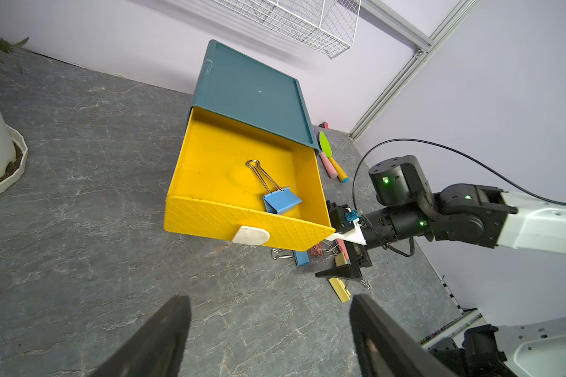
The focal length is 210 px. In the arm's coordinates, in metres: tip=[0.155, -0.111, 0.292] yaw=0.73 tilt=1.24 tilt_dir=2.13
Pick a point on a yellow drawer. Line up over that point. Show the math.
Yellow drawer: at (217, 191)
Spot straight below the gripper: (176, 361)
Gap right in the picture: about -0.013 m (measured parallel to the ground, though from here the point appears right of the landing spot)
Gap up in the picture: about 0.147 m
Picture right, in the arm's axes = (cos(yaw), sin(yaw)) = (cos(0.73), sin(0.73)) = (0.745, 0.667)
Picture up, in the arm's axes = (-sin(yaw), cos(yaw)) = (-0.667, 0.745)
Move = gap right * picture right + gap up * picture up = -0.013 * (0.745, 0.667) + 0.147 * (-0.667, 0.745) = (-0.108, 0.101) m
New position = tip + move = (0.155, -0.111) + (-0.108, 0.101) = (0.047, -0.010) m
Length of the move = sqrt((-0.108)^2 + 0.101^2) = 0.148 m
Lined up already (within 0.02 m)? 0.148 >= 0.02, so no
